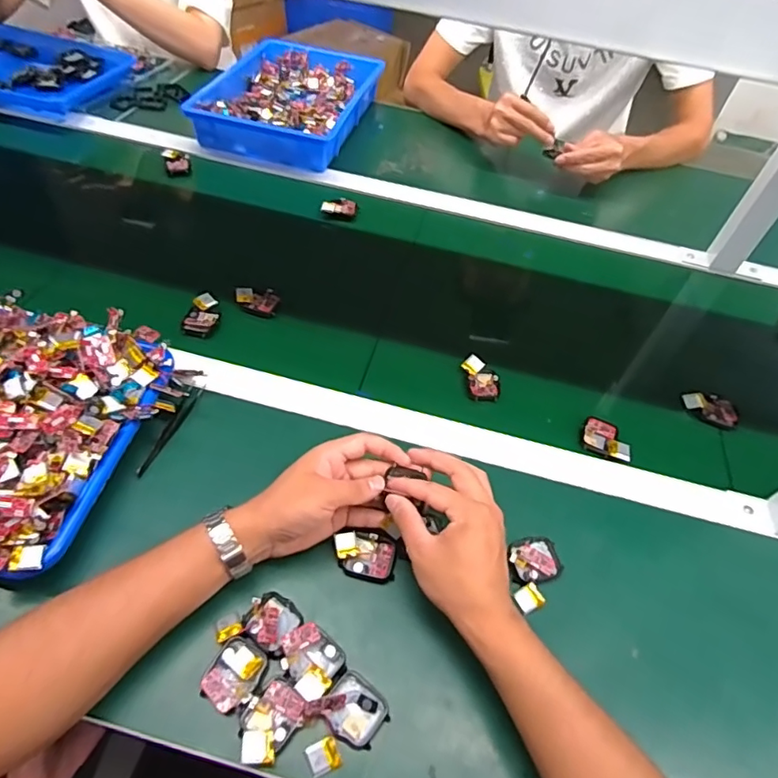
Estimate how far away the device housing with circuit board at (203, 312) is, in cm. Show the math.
Edges: (210, 293), (189, 336)
True size parallel to the image plane ≈ 5.6 cm
Apparent size = √((210 − 189)² + (336 − 293)²) = 48 px
Focal length ≈ 530 px
Distance = focal length × true size ÷ apparent size = 530 × 5.6 ÷ 48 = 61.8 cm
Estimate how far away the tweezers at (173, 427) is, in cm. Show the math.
Edges: (200, 388), (137, 476)
True size parallel to the image plane ≈ 11.1 cm
Apparent size = √((200 − 137)² + (476 − 388)²) = 108 px
Distance = focal length × true size ÷ apparent size = 530 × 11.1 ÷ 108 = 54.5 cm
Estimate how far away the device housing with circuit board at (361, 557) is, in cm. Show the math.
Edges: (335, 553), (396, 553)
True size parallel to the image plane ≈ 5.4 cm
Apparent size = 396 − 335 = 61 px
Distance = focal length × true size ÷ apparent size = 530 × 5.4 ÷ 61 = 46.9 cm
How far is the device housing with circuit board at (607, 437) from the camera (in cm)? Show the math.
Edges: (580, 431), (631, 452)
True size parallel to the image plane ≈ 5.9 cm
Apparent size = √((631 − 580)² + (452 − 431)²) = 55 px
Distance = focal length × true size ÷ apparent size = 530 × 5.9 ÷ 55 = 56.9 cm
